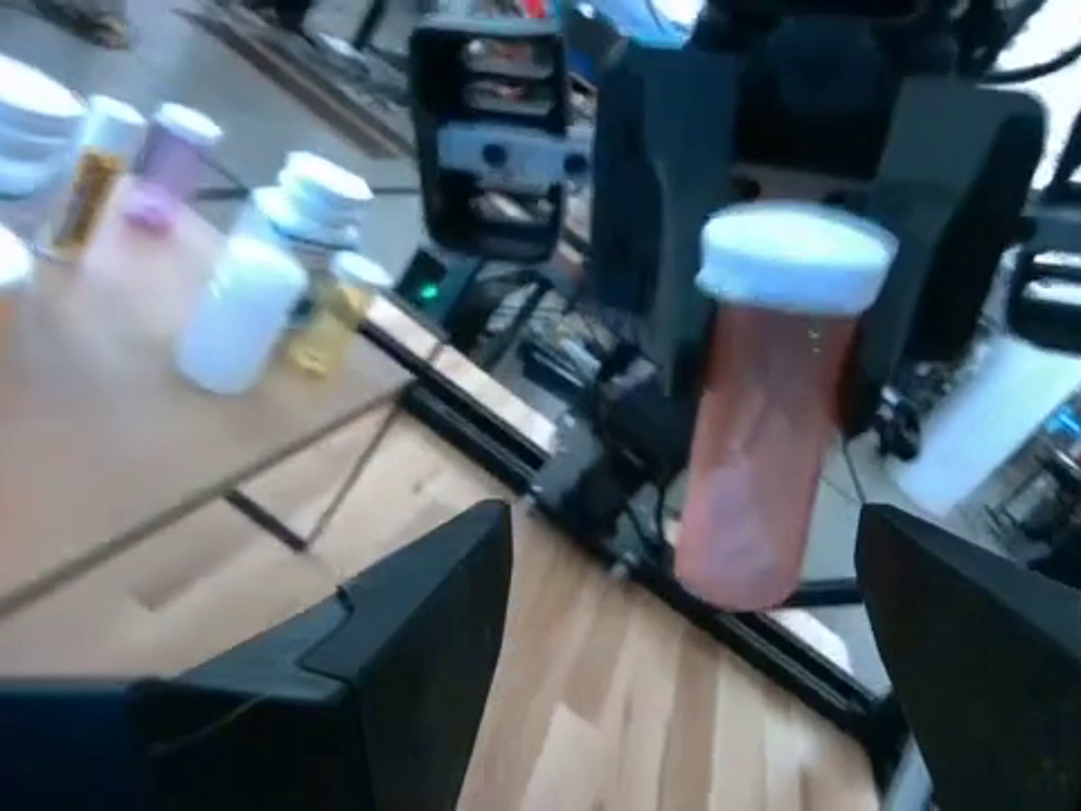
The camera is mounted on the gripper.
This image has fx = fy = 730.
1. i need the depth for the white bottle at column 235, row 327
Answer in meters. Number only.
0.299
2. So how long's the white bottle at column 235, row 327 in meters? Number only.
0.067
